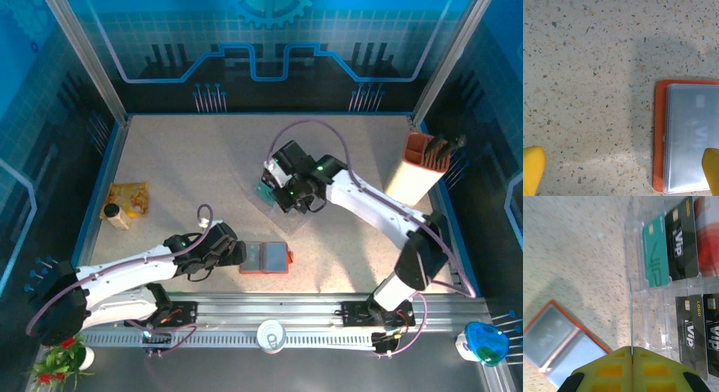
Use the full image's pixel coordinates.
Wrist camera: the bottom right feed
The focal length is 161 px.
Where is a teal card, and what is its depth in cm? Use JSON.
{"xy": [654, 257], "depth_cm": 20.4}
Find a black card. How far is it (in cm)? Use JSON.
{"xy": [683, 240], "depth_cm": 17.3}
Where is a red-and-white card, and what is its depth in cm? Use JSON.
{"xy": [715, 237], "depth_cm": 15.7}
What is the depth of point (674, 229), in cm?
18.3
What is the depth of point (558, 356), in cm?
25.0
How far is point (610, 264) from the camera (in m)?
0.258
